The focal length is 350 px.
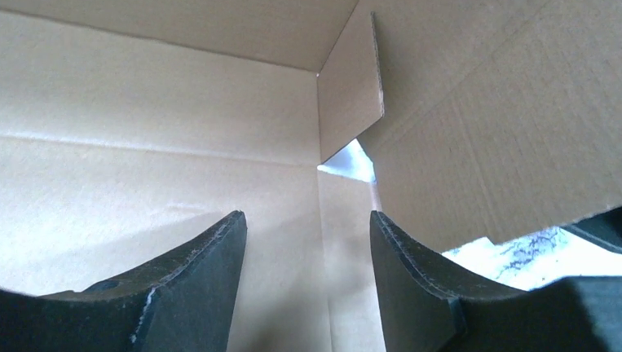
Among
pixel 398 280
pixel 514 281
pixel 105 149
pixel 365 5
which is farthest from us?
pixel 514 281

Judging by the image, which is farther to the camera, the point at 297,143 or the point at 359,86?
the point at 297,143

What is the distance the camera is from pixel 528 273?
0.214 meters

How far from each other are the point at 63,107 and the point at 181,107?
48mm

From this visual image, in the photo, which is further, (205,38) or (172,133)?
(205,38)

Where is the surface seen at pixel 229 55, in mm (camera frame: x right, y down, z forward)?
(-46, -68, 201)

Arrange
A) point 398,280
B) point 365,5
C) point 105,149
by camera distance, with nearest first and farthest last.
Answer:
point 398,280, point 105,149, point 365,5

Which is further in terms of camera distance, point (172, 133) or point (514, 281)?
point (514, 281)

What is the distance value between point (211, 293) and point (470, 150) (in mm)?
100

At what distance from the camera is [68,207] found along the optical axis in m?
0.141

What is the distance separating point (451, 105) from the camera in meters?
0.134

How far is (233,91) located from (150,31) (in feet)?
0.166

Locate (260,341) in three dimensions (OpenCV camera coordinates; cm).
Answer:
(-2.1, 6.8, 14.6)

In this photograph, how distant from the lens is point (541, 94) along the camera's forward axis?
0.101 m

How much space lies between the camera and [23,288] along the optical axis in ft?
0.416

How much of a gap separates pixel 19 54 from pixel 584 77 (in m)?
0.214

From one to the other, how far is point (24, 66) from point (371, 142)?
0.163 metres

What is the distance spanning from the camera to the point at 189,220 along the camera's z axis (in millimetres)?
156

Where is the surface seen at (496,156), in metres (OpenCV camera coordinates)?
(0.063, -0.006, 0.116)

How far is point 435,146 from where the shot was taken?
5.65 inches

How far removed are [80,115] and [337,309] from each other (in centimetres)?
14.4

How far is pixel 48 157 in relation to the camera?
146 mm

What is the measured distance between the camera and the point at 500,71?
0.373 ft
